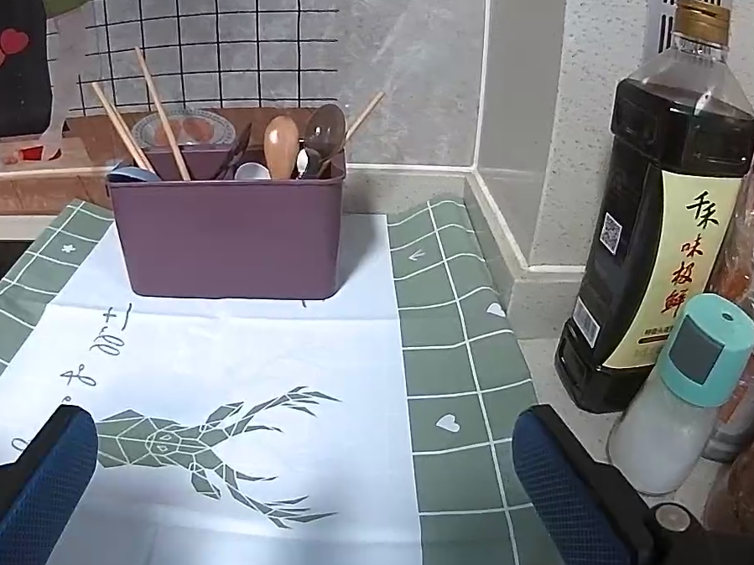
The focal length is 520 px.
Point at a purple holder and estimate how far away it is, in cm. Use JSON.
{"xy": [202, 238], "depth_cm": 39.8}
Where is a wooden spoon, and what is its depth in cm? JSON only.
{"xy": [281, 136], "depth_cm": 41.7}
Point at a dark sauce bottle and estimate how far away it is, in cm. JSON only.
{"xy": [686, 128], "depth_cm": 20.0}
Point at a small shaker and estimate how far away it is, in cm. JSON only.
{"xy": [663, 431], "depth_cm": 22.4}
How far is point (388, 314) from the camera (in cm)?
40.3
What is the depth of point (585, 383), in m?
0.30
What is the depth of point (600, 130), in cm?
30.0
